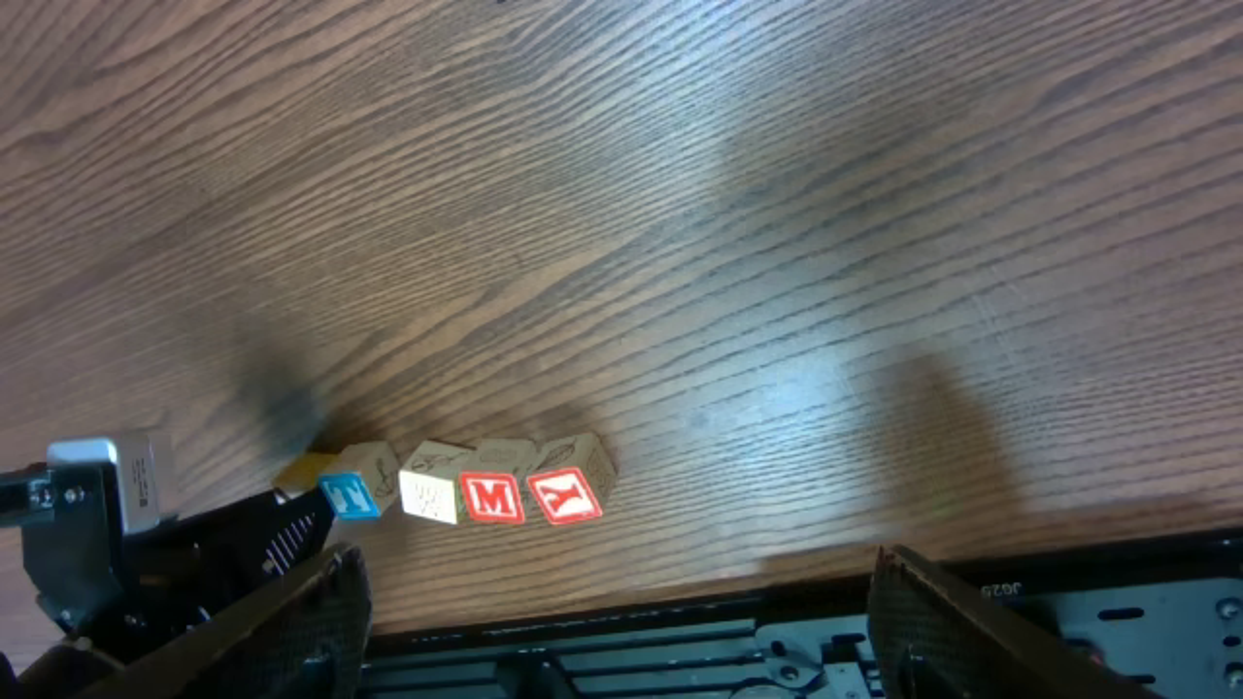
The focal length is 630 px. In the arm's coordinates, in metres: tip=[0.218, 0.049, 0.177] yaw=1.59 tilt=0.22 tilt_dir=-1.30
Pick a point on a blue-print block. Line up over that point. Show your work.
Blue-print block: at (342, 486)
Spot straight below the gripper: (718, 223)
Gap right in the picture ≈ -0.187 m
Gap up in the picture ≈ -0.149 m
Picture right, in the arm's axes = (cos(yaw), sin(yaw)) = (cos(1.59), sin(1.59)) = (-0.019, 1.000)
Picture up, in the arm's axes = (-sin(yaw), cos(yaw)) = (-1.000, -0.019)
Move = gap right × picture right + gap up × picture up = -0.187 × (-0.019, 1.000) + (-0.149) × (-1.000, -0.019) = (0.153, -0.184) m
New position = tip + move = (0.218, 0.049) + (0.153, -0.184) = (0.371, -0.135) m
Distance to move = √(0.153² + (-0.184)²) = 0.239 m
Lined up before moving (within 0.02 m)? 0.239 ≥ 0.02, so no
